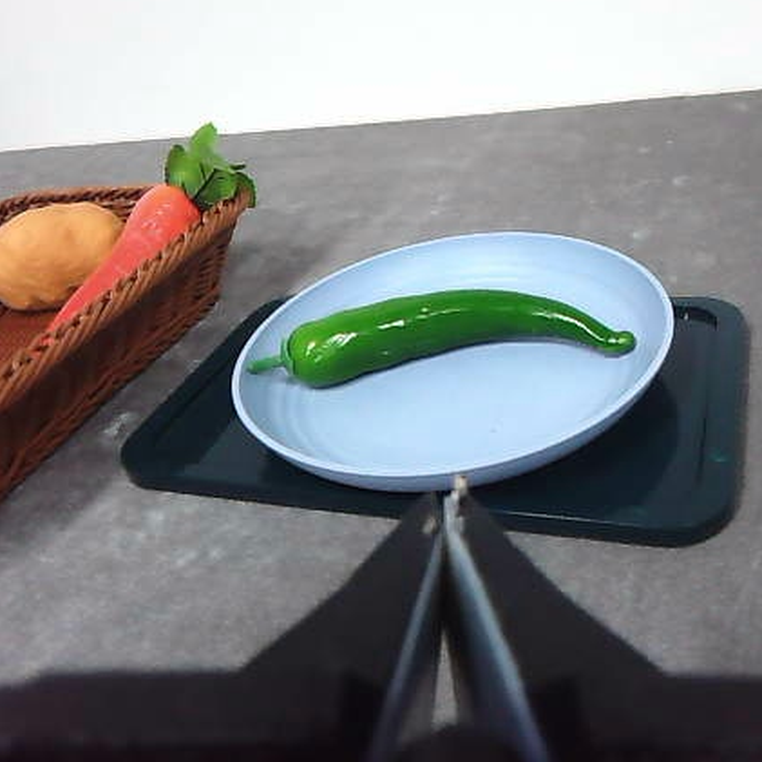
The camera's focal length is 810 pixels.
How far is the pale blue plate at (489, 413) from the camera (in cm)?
33.9
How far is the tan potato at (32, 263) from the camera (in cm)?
47.6
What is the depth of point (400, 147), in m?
0.716
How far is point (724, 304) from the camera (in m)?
0.391
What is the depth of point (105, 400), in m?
0.415
